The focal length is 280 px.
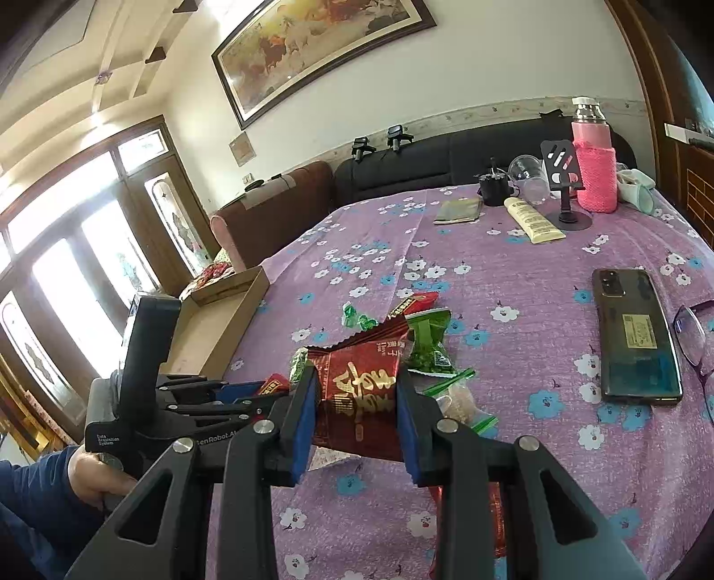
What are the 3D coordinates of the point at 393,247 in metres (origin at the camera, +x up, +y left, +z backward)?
(0.090, -0.062, -0.443)

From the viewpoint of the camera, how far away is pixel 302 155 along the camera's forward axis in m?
2.001

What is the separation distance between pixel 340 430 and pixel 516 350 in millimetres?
164

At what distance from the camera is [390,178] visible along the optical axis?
1.496 meters

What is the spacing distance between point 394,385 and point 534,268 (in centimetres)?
25.7

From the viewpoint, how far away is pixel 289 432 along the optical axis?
73mm

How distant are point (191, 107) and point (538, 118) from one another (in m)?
3.323

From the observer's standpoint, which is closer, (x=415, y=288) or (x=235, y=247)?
(x=415, y=288)

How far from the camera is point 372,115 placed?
60.51 inches

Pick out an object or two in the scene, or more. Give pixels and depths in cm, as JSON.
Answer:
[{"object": "purple tablecloth", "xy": [513, 277], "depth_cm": 26.5}, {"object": "dark red packet", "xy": [357, 388], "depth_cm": 10.4}]

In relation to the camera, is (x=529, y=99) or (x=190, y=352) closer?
(x=190, y=352)

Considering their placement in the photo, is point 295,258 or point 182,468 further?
point 295,258

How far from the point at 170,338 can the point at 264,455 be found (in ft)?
0.368

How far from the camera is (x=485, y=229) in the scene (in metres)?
0.381

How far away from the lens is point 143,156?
2.240m

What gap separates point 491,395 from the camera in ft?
0.567

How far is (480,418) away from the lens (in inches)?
5.98

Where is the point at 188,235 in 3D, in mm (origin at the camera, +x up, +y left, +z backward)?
(838, 2102, -2920)
